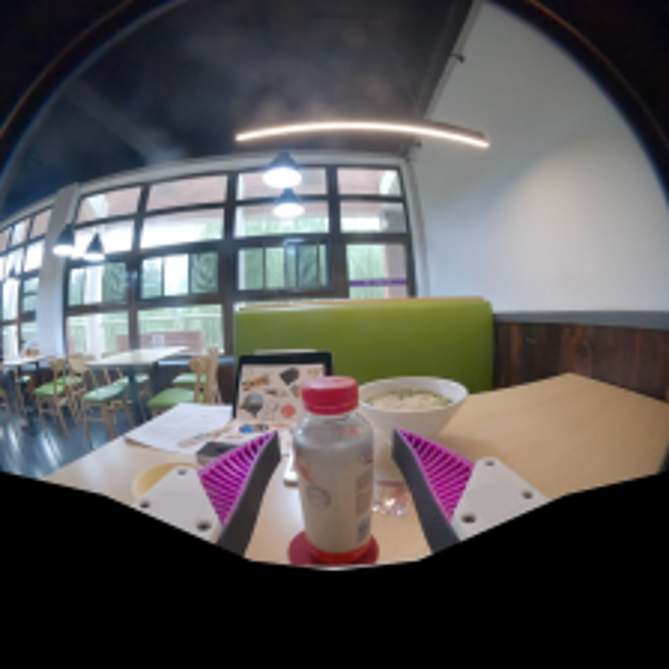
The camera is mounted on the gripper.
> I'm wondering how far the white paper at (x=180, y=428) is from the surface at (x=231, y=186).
Approx. 310.7 centimeters.
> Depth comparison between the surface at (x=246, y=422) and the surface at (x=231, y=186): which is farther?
The surface at (x=231, y=186).
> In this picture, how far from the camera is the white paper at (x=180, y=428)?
Approx. 57.0 centimeters.
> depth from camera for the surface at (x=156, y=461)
Approx. 37.8 centimeters.
